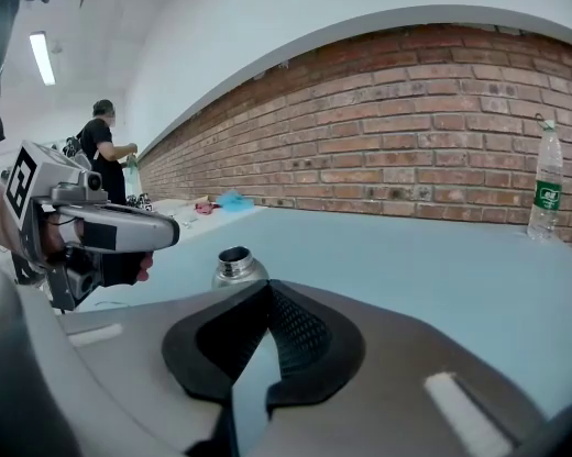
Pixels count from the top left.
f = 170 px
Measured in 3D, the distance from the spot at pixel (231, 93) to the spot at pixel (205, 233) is thirty-one inches.
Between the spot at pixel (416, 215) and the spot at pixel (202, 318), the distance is twenty-six inches.
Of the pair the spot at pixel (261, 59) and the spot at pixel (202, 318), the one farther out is the spot at pixel (261, 59).
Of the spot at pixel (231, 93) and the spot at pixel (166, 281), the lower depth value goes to the spot at pixel (166, 281).
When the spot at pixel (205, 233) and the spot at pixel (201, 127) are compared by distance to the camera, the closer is the spot at pixel (205, 233).
